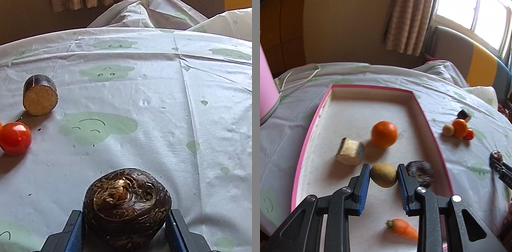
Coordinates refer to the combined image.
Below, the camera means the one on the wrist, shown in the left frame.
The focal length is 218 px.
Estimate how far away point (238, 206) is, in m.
0.123
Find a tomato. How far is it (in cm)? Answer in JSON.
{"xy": [14, 139], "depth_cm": 15.7}
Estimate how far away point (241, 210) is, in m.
0.121
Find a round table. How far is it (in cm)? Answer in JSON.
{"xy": [232, 110], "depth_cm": 18.6}
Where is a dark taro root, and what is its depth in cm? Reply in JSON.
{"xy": [126, 209], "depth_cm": 10.4}
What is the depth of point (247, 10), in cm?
40.4
